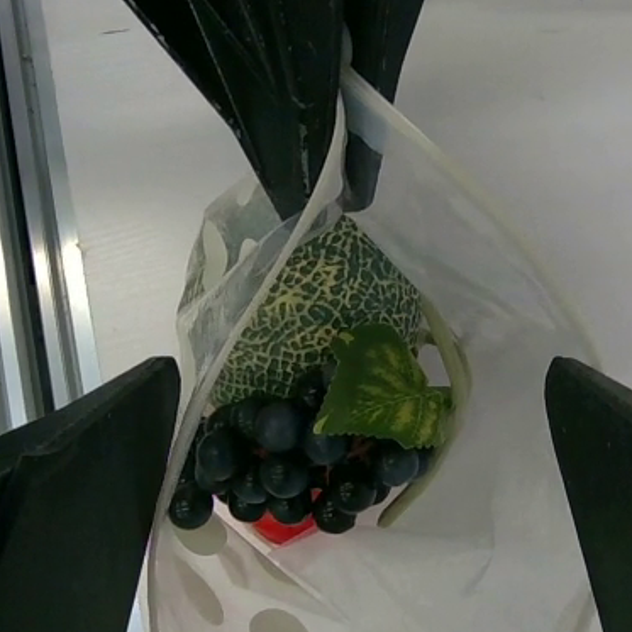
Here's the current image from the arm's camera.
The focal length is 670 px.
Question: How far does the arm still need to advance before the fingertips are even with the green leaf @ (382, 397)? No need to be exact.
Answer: 4 centimetres

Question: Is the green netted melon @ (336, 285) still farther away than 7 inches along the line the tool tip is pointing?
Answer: No

